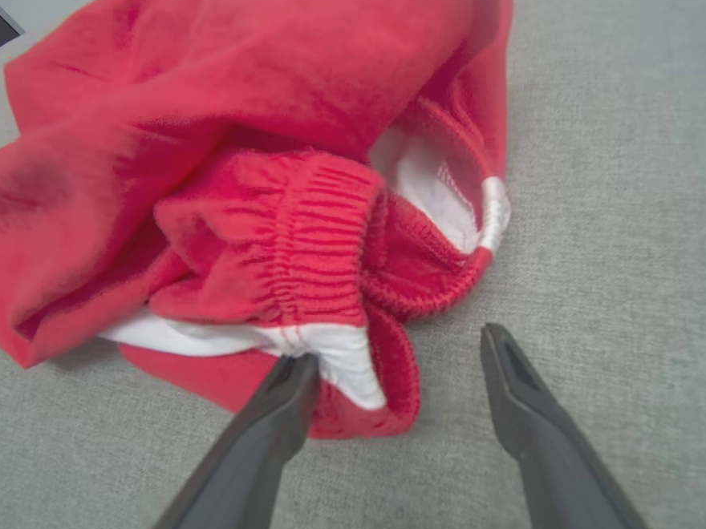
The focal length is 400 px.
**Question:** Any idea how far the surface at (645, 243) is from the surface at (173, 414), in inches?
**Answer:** About 6.9 in

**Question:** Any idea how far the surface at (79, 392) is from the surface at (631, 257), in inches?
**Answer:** About 8.7 in

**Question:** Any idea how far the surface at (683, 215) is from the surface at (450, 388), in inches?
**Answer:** About 3.7 in

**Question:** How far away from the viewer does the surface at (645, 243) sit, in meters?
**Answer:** About 0.116 m

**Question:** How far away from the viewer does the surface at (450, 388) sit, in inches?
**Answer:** About 4.5 in

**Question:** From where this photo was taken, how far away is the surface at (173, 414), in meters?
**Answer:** About 0.150 m

